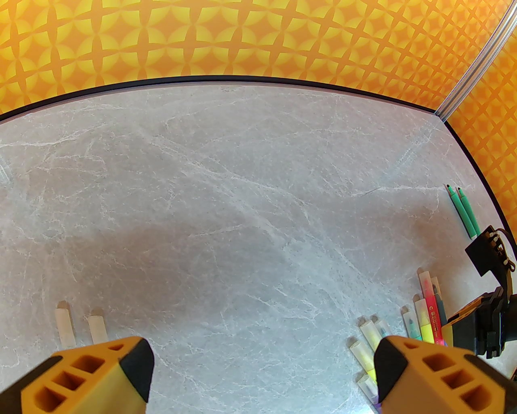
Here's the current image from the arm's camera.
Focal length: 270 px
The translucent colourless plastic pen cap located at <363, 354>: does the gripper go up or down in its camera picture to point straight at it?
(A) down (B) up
(A)
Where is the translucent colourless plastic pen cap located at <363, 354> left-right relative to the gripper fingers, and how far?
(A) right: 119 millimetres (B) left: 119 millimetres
(A)
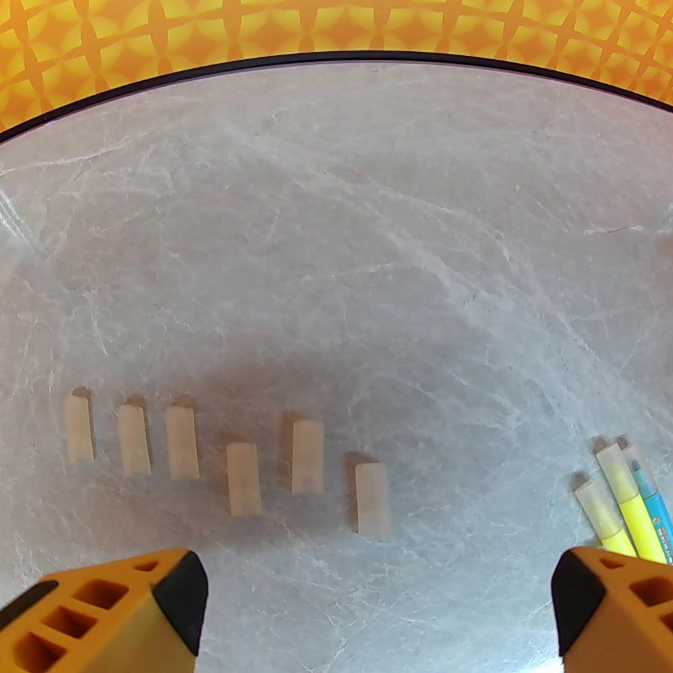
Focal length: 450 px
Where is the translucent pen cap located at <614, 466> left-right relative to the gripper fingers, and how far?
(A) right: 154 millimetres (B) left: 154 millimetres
(A)
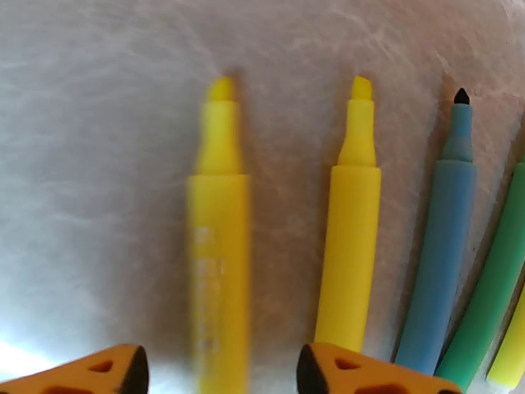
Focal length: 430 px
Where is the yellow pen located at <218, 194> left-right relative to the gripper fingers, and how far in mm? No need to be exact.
left: 1 millimetre
